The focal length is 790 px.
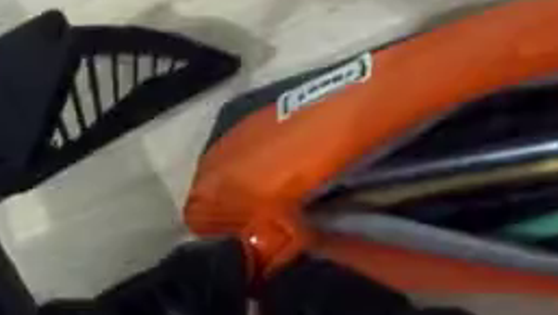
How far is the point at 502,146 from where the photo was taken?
27.3cm

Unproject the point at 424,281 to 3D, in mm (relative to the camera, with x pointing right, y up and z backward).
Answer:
(44, -38, -244)

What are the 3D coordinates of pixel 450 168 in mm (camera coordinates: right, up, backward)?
(58, -4, -274)

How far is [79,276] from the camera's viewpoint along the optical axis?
357mm

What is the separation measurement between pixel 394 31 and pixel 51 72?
14.4 centimetres

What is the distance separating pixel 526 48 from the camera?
0.236 metres

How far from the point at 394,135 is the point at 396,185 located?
1.73 inches

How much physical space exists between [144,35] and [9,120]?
0.052m

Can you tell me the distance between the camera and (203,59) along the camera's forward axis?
0.892ft

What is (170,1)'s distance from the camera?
339 millimetres

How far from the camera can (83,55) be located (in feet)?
0.812

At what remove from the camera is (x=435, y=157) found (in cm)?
27.5

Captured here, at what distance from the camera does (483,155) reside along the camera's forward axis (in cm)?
27.3

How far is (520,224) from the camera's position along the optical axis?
0.896ft

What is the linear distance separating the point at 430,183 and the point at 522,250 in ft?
0.156

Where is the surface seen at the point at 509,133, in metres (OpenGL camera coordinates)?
(0.078, 0.008, -0.275)
